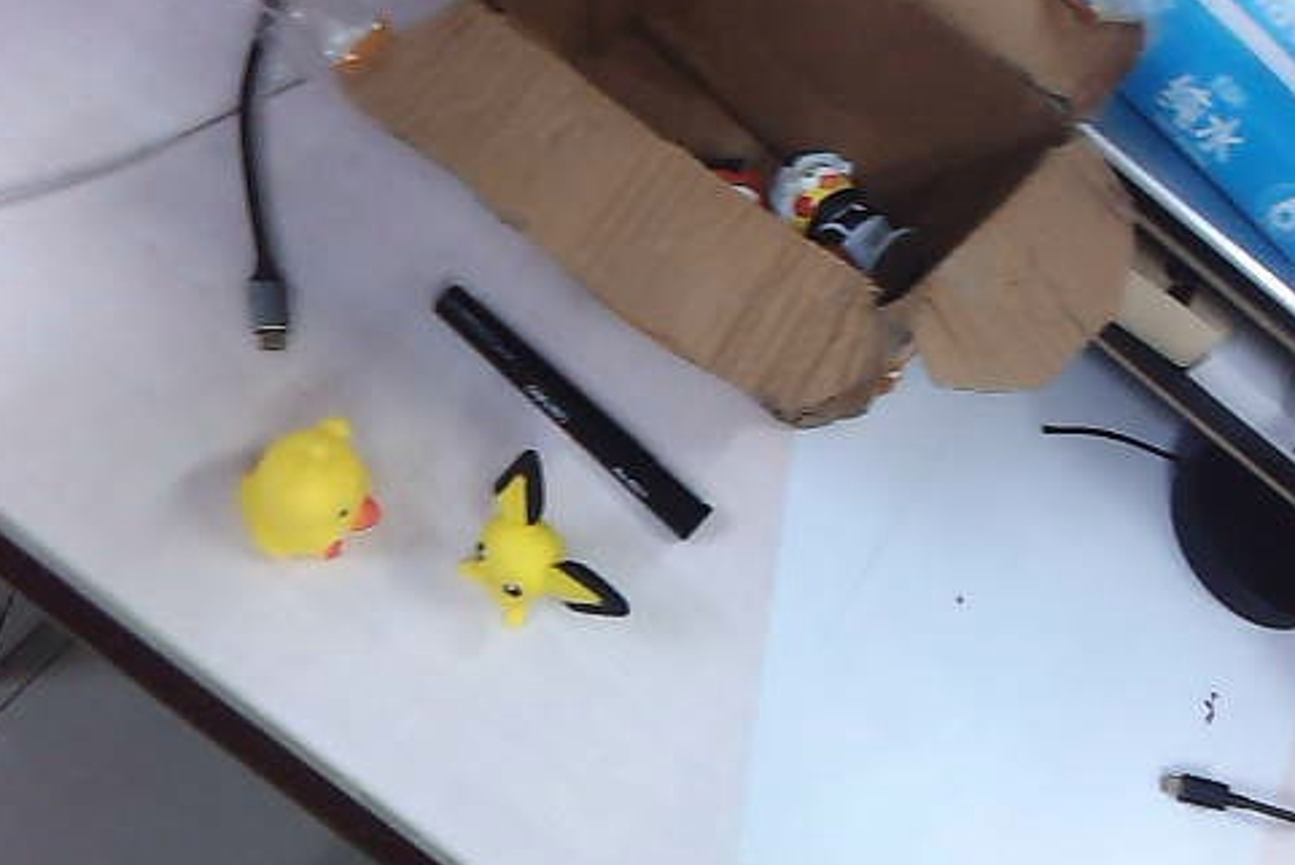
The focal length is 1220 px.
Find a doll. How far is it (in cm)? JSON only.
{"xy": [811, 192], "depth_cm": 50.4}
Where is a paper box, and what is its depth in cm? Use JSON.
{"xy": [636, 171], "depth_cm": 40.8}
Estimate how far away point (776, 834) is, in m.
0.466
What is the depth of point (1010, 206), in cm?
42.3
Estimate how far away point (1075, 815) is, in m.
0.514
